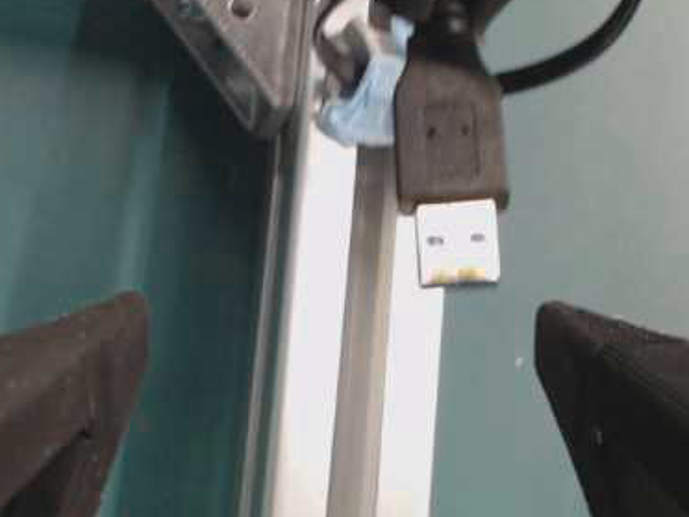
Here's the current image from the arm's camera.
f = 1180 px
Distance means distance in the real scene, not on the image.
Euclidean pixel [91, 50]–pixel [145, 195]	3.1 centimeters
farther target (pixel [39, 112], pixel [589, 154])	pixel [589, 154]
pixel [145, 195] camera depth	22.9 centimeters
pixel [39, 86] z distance from camera	22.8 centimeters
measured distance pixel [589, 154] to pixel [39, 86]	11.9 centimeters
depth reading for pixel [606, 464]	14.1 centimeters
pixel [484, 451] range from camera	23.9 centimeters
pixel [91, 50] camera range	23.3 centimeters
